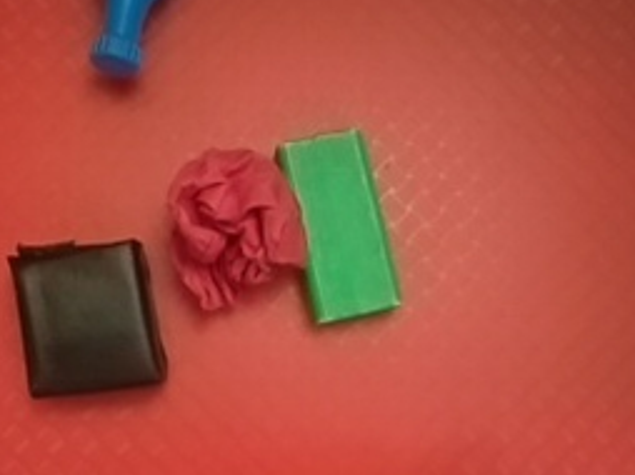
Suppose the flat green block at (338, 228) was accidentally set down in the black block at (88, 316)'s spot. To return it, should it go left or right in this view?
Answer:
right
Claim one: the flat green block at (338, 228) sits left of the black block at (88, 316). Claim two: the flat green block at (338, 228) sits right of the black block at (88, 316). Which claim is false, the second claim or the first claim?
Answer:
the first claim
